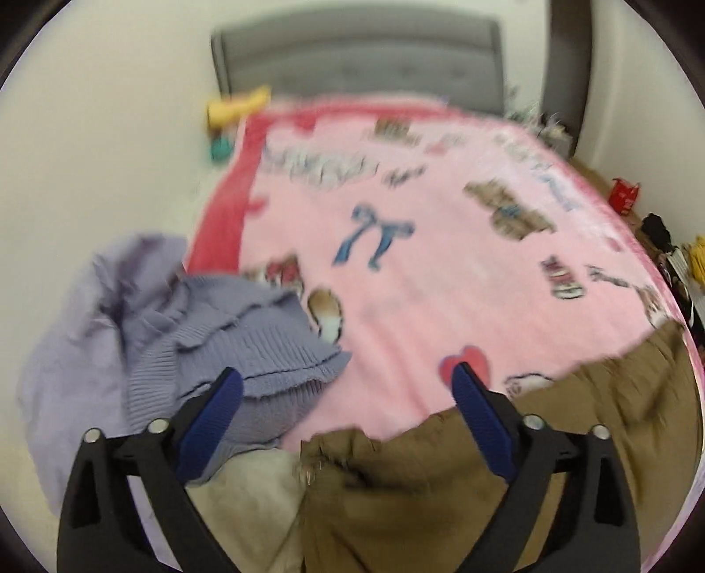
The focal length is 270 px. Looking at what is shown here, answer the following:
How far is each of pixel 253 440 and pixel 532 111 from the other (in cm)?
214.7

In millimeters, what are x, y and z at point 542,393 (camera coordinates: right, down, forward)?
(246, 118, 269)

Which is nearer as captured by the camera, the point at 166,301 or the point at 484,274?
the point at 166,301

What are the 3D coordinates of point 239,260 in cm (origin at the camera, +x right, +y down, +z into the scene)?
(-20.7, -7.5, 47.6)

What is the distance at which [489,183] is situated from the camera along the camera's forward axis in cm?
59.2

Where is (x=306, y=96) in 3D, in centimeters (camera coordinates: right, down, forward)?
(-20.7, -97.6, 102.5)

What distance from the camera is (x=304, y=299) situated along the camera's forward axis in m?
0.41

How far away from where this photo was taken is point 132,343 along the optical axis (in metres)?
0.19

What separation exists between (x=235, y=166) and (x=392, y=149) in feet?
1.65

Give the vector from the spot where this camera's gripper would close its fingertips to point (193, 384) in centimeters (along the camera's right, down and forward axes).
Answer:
(-12.8, 3.4, 6.0)

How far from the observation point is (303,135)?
83.5cm

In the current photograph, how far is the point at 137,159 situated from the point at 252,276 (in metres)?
0.52

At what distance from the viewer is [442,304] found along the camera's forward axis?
0.38 m

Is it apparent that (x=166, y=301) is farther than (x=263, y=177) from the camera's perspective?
No

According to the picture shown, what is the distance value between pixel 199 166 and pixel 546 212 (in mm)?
1162

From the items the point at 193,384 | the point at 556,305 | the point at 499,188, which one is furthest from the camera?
the point at 499,188

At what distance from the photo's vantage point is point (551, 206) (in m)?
0.53

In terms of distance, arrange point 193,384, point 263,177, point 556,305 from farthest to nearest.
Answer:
point 263,177 → point 556,305 → point 193,384

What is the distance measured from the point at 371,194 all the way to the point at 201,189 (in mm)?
630

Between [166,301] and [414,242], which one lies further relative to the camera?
[414,242]

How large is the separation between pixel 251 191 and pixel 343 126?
47.7 cm

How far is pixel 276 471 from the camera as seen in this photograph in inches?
8.62

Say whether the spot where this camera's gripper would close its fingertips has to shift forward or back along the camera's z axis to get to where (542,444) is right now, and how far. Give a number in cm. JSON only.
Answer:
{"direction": "back", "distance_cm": 7.6}

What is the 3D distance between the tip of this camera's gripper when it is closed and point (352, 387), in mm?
199

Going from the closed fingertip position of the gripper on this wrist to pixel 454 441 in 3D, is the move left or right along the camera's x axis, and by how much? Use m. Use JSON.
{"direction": "right", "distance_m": 0.105}

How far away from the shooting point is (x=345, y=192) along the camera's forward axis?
23.09 inches

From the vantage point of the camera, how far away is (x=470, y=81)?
0.98 metres
